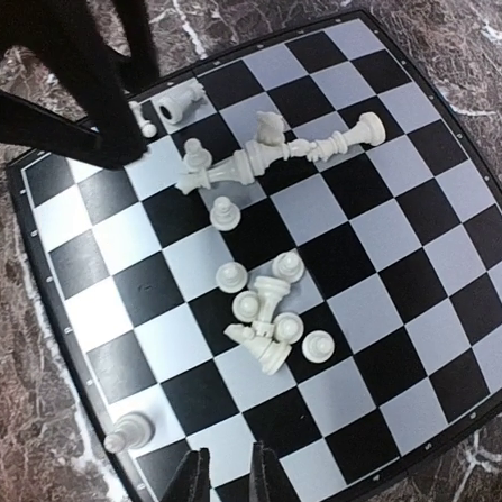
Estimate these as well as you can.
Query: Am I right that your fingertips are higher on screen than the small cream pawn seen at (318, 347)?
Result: No.
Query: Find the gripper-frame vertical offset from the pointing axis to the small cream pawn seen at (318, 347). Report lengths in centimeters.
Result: 2.5 cm down.
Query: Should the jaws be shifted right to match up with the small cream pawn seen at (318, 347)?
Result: Yes.
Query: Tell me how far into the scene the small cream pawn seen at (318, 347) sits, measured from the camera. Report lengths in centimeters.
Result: Approximately 18.2 cm.
